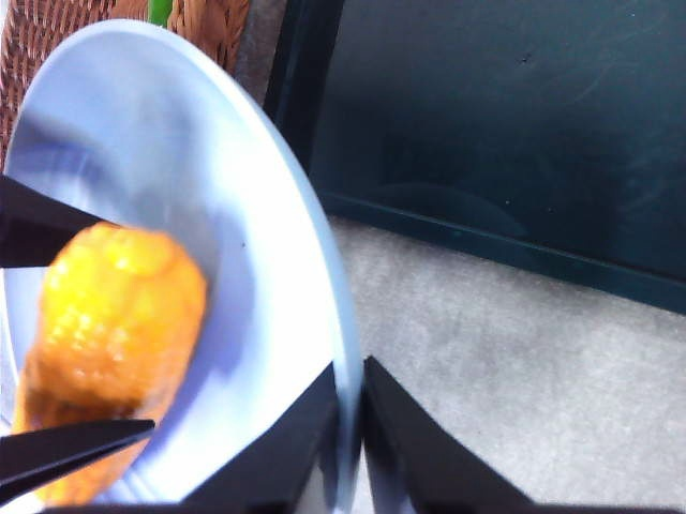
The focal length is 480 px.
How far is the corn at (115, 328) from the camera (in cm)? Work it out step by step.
Real size ≈ 5.4 cm
Endpoints: (93, 420), (140, 230)
Size in pixels = √((140 − 93)² + (420 − 230)²) = 196 px
Distance from the camera = focal length × real size ÷ size in pixels = 480 × 5.4 ÷ 196 = 13.2 cm
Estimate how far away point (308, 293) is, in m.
0.126
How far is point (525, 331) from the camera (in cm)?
19.6
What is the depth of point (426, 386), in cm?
21.6
